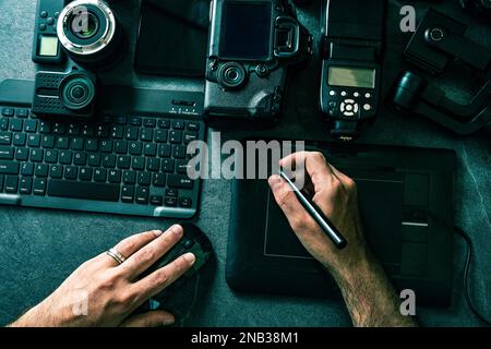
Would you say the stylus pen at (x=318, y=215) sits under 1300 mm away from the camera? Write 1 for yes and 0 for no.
1
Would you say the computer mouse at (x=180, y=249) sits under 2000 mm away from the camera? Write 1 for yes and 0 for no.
1
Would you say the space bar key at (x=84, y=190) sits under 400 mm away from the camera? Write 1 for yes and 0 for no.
0
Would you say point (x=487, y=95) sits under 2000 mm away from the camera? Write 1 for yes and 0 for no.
1
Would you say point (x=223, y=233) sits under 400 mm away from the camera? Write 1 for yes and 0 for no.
0
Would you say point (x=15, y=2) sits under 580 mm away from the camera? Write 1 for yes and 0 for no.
0
